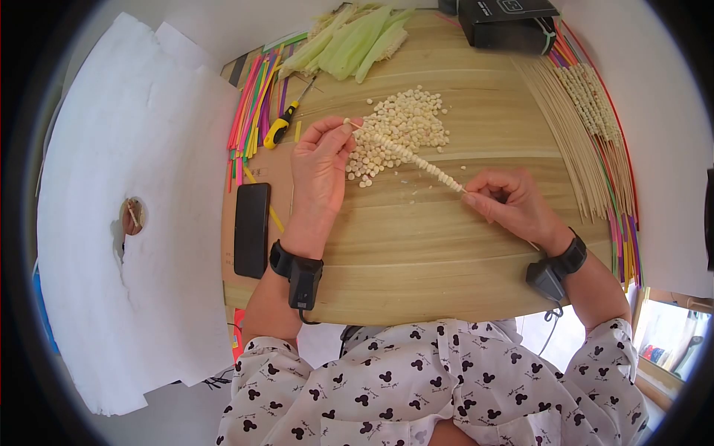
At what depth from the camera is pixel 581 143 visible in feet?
0.806

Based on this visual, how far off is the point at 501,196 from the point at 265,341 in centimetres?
37.0

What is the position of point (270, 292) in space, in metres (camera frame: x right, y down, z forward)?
(-0.139, 0.094, 0.268)

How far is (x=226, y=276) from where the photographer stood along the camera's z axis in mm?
363

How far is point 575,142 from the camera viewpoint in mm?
250

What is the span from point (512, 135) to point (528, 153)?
3.7cm

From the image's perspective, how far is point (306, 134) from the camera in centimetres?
26.7

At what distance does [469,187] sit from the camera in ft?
0.817

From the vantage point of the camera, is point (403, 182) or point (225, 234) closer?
point (403, 182)

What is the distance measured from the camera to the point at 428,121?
29.9 centimetres

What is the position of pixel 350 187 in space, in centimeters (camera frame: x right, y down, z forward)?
(-3.6, -4.7, 32.7)

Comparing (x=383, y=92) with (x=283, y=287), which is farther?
(x=383, y=92)

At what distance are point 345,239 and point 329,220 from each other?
0.200ft

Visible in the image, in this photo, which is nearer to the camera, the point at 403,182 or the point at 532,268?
the point at 532,268

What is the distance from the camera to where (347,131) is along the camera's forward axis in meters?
0.251

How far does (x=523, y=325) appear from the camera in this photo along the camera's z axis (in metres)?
0.868

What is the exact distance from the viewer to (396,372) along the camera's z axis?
0.219 meters

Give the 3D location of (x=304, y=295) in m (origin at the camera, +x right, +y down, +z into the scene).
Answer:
(-0.080, 0.085, 0.240)

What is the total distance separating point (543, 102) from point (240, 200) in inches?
21.90

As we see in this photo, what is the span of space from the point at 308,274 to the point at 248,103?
15.06 inches

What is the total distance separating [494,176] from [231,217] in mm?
418

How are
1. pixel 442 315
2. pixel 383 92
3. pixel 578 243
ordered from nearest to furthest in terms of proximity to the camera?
pixel 578 243, pixel 442 315, pixel 383 92

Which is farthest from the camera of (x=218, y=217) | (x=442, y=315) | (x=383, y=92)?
(x=218, y=217)
